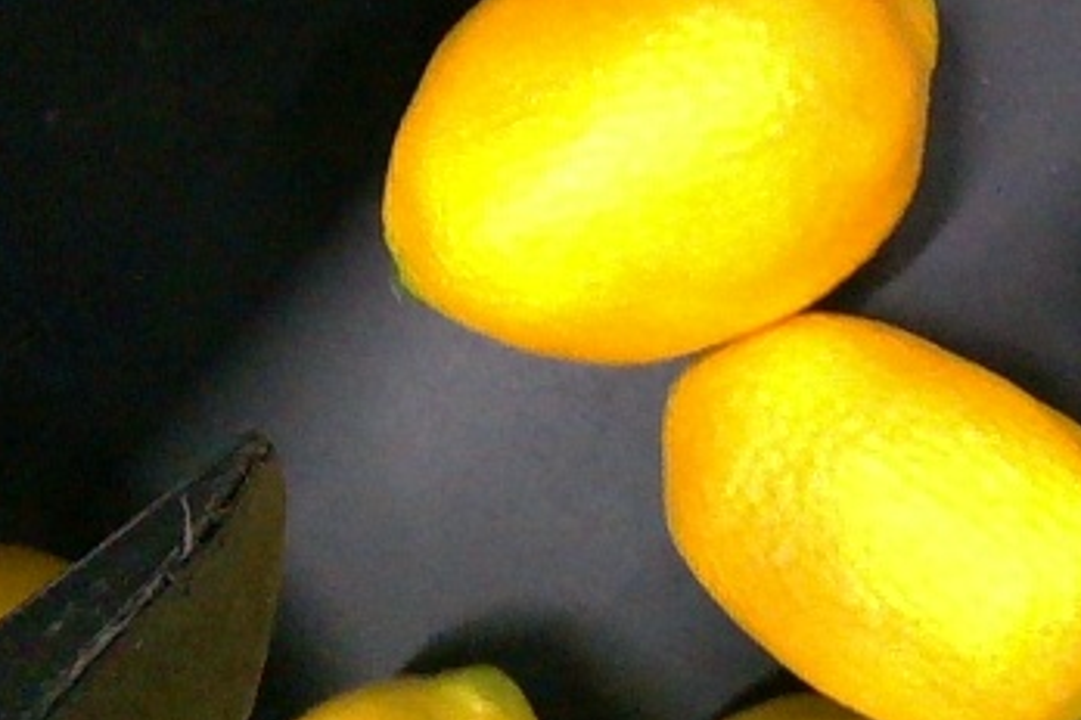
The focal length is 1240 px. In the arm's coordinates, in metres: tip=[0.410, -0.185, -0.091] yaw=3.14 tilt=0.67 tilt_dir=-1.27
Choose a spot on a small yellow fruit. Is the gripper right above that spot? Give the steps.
Small yellow fruit: at (899, 519)
Where the gripper would land: (863, 431)
Error right in the picture ~ 0.005 m
Error up in the picture ~ -0.012 m
Picture right, in the arm's axes = (cos(yaw), sin(yaw)) = (cos(3.14), sin(3.14)) = (-1.000, 0.002)
Picture up, in the arm's axes = (-sin(yaw), cos(yaw)) = (-0.002, -1.000)
Move = error right * picture right + error up * picture up = 0.005 * (-1.000, 0.002) + (-0.012) * (-0.002, -1.000) = (-0.005, 0.012) m
New position = tip + move = (0.410, -0.185) + (-0.005, 0.012) = (0.405, -0.173) m
Distance to move = sqrt((-0.005)**2 + 0.012**2) = 0.013 m
Lined up (within 0.02 m)? 0.013 < 0.02, so yes
